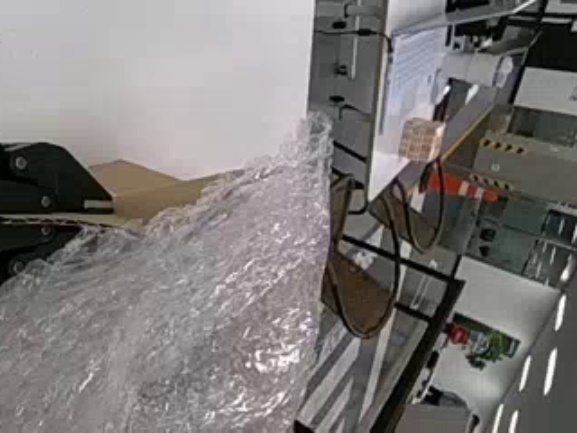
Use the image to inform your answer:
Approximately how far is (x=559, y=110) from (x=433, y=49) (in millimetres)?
9764

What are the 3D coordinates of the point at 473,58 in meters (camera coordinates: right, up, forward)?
(0.574, 0.494, 1.238)

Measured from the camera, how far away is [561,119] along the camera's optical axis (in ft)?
29.053

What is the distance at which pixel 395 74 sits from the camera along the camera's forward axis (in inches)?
35.65

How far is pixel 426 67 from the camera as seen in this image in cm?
105.3

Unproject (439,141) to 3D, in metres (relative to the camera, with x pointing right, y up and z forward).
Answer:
(0.438, 0.220, 1.161)

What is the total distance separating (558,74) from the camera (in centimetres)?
863.5

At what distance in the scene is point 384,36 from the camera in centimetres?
83.6

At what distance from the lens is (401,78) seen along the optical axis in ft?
3.080

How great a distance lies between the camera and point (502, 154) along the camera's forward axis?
286.73 inches

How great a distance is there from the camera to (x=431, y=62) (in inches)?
42.33

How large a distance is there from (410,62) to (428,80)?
18.0 cm

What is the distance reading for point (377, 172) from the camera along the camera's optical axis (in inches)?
41.06

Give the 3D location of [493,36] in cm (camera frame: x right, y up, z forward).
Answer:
(64.3, 56.8, 125.3)
